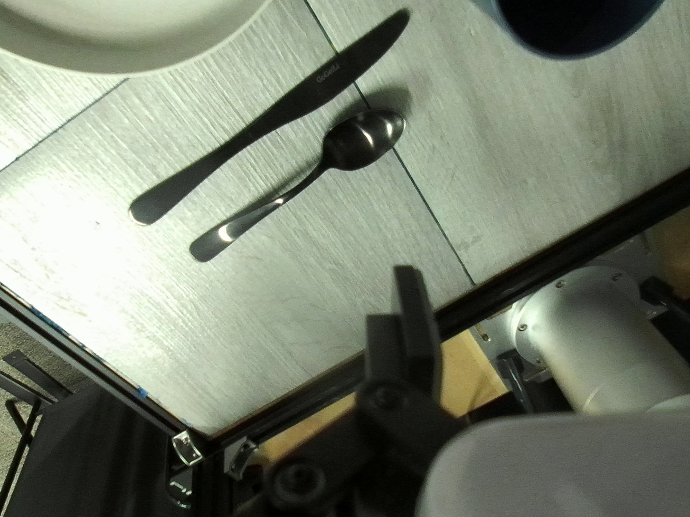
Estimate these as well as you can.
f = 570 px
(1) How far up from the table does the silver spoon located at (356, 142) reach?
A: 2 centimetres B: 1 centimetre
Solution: A
